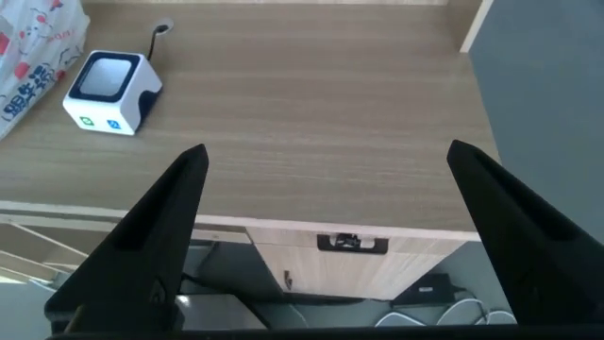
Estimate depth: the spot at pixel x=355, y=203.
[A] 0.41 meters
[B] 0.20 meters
[A] 0.41 meters
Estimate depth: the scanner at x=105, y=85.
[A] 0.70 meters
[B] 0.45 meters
[B] 0.45 meters
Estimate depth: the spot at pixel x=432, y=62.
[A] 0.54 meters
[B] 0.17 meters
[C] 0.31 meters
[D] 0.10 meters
[A] 0.54 meters
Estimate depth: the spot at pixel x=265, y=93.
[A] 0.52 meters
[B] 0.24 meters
[A] 0.52 meters
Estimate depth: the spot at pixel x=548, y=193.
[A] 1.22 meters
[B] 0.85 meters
[A] 1.22 meters
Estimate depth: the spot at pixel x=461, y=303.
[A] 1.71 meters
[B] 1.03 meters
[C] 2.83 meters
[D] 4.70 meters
[B] 1.03 meters
